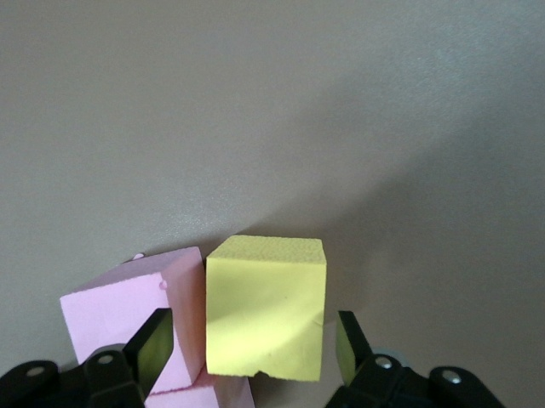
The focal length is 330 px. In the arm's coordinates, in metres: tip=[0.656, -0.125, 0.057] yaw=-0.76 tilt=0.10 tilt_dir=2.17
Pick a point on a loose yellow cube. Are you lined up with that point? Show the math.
Loose yellow cube: at (265, 308)
Where the gripper would land: (255, 329)
Error right in the image ≈ 0.005 m
Error up in the image ≈ 0.012 m
Image right, in the arm's axes = (cos(yaw), sin(yaw)) = (cos(-0.76), sin(-0.76)) = (0.725, -0.689)
Image up, in the arm's axes = (-sin(yaw), cos(yaw)) = (0.689, 0.725)
Move = error right × image right + error up × image up = 0.005 × (0.725, -0.689) + 0.012 × (0.689, 0.725) = (0.012, 0.005) m
New position = tip + move = (0.656, -0.125) + (0.012, 0.005) = (0.668, -0.120) m
Distance to move = √(0.012² + 0.005²) = 0.013 m
Lined up (within 0.02 m)? 0.013 < 0.02, so yes
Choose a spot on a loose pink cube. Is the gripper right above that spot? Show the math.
Loose pink cube: at (135, 309)
Where the gripper would land: (255, 329)
Error right in the image ≈ -0.063 m
Error up in the image ≈ 0.009 m
Image right, in the arm's axes = (cos(yaw), sin(yaw)) = (cos(-0.76), sin(-0.76)) = (0.725, -0.689)
Image up, in the arm's axes = (-sin(yaw), cos(yaw)) = (0.689, 0.725)
Move = error right × image right + error up × image up = -0.063 × (0.725, -0.689) + 0.009 × (0.689, 0.725) = (-0.039, 0.050) m
New position = tip + move = (0.656, -0.125) + (-0.039, 0.050) = (0.617, -0.075) m
Distance to move = √((-0.039)² + 0.050²) = 0.063 m
Lined up (within 0.02 m)? 0.063 ≥ 0.02, so no
